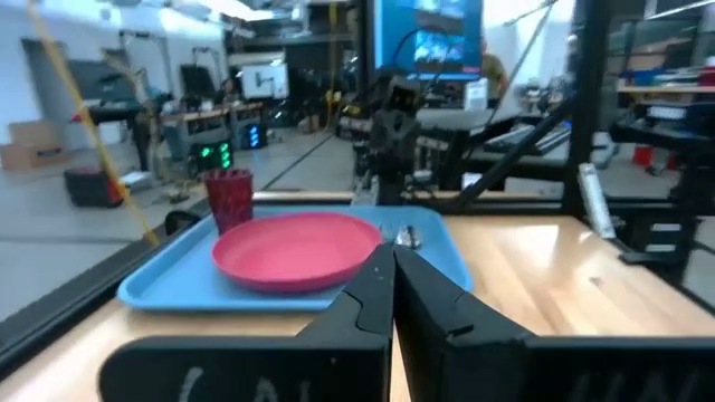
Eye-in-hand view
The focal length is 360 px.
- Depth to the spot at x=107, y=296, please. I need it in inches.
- ~18.4 in
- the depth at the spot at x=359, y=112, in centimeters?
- ~57.0 cm
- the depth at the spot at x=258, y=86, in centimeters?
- ~584.6 cm
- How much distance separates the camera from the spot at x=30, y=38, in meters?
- ~4.453 m
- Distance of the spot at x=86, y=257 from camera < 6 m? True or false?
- True
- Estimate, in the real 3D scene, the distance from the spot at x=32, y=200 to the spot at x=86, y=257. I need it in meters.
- ~2.214 m
